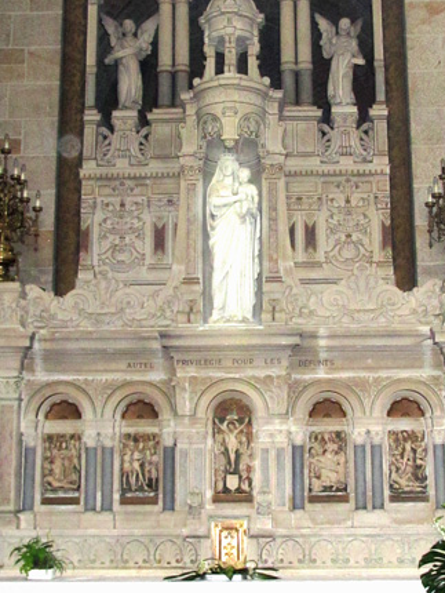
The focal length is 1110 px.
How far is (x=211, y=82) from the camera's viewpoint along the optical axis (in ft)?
40.1

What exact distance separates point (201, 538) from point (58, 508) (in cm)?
155

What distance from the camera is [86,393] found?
11.6m

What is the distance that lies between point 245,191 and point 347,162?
1.88 metres

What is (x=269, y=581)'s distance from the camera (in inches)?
380

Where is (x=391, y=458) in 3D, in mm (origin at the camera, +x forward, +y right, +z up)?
(11356, 1740, -1662)

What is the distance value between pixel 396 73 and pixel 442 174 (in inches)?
84.3

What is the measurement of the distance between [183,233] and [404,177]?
2.90 metres

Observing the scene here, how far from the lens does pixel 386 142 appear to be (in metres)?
13.5

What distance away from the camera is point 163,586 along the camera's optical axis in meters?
9.55

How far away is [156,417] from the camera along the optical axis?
11630 mm

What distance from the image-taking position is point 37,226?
1280 cm

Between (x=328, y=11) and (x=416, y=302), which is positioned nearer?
(x=416, y=302)

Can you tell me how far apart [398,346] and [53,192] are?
4.47 metres

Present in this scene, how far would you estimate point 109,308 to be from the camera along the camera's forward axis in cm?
1157

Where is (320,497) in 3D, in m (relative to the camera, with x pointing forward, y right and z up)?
(11.35, 1.00, -2.05)

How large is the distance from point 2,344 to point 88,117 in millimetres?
3709

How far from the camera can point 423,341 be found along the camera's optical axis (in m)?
11.3

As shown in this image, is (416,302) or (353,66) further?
(353,66)

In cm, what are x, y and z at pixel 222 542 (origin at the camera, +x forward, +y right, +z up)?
(1034, 0, -228)
